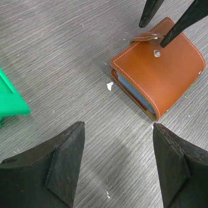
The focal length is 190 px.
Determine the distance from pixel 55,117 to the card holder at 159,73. about 0.113 m
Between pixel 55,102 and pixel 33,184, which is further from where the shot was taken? pixel 55,102
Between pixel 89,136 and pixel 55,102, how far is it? about 0.046 m
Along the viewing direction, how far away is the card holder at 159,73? about 0.193 m
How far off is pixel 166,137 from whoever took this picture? about 0.106 m
